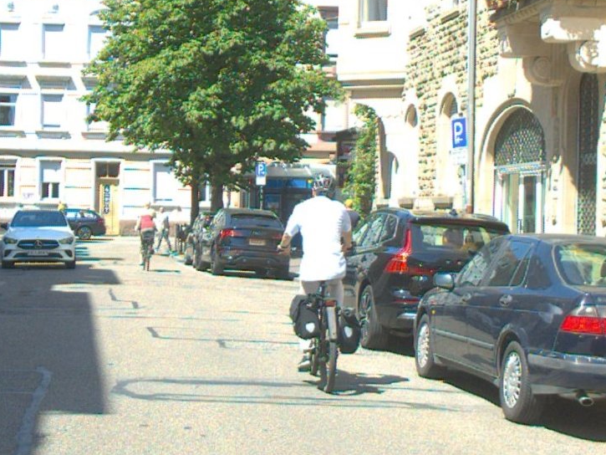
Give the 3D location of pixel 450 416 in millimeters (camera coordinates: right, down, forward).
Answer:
(1126, 1395, 10661)

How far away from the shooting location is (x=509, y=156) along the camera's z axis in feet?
84.6

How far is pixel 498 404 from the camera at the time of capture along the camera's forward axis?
1165cm

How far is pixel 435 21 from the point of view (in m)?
29.7

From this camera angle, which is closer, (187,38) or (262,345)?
(262,345)

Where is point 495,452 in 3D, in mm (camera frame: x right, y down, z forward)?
(1268, 1421, 9214)

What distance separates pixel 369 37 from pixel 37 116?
4053 cm

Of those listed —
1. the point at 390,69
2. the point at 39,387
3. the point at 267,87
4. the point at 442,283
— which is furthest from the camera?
the point at 267,87

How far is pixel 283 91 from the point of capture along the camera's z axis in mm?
42011

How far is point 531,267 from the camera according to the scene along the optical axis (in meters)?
11.1

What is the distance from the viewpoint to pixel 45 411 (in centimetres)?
990

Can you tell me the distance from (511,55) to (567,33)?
2.27 m

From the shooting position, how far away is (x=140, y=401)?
34.5ft

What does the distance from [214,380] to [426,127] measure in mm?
18995

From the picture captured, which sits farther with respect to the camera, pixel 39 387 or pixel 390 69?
pixel 390 69

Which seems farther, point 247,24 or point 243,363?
point 247,24

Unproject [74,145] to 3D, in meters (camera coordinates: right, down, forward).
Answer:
(-12.05, -4.08, 70.48)

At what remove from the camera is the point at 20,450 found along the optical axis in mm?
8263

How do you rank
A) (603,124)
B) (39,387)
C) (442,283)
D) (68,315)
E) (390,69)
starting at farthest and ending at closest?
1. (390,69)
2. (603,124)
3. (68,315)
4. (442,283)
5. (39,387)

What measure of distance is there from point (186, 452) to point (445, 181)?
21.3 m

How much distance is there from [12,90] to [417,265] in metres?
57.5

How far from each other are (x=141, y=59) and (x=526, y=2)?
87.1ft

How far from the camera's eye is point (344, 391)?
38.8 feet
